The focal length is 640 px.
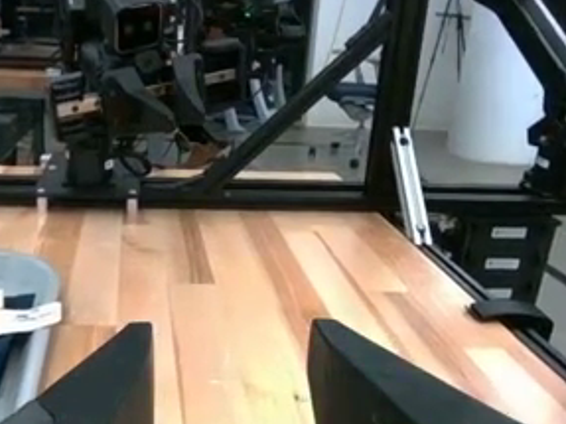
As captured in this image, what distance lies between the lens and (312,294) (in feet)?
1.902

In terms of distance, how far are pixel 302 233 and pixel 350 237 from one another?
5.2 centimetres

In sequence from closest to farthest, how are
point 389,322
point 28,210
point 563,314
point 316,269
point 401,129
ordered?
point 389,322, point 316,269, point 28,210, point 401,129, point 563,314

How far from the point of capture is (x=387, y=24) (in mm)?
764

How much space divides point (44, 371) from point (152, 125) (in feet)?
0.725

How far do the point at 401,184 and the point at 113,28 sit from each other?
39.1cm

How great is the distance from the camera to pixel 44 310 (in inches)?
17.21

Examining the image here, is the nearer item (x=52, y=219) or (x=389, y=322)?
(x=389, y=322)

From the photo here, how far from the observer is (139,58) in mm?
558

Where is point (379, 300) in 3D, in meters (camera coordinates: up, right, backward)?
(-0.079, 0.083, -0.586)

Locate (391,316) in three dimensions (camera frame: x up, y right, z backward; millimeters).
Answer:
(-89, 89, -558)

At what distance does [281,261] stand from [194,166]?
24.9 centimetres

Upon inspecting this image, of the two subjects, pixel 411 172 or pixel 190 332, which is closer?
pixel 190 332

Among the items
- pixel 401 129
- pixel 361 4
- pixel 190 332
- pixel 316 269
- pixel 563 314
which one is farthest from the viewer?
pixel 361 4

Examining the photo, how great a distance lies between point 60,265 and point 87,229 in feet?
0.340

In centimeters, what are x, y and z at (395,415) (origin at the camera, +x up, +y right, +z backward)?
(-2.4, 1.3, -7.6)

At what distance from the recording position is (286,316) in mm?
536

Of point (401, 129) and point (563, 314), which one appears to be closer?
point (401, 129)

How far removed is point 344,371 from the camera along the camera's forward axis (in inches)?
3.58

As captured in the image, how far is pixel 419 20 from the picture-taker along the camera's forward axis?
76.7 cm

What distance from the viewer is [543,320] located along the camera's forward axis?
57.1 centimetres

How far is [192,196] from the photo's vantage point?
786 millimetres

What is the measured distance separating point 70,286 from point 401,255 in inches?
13.55
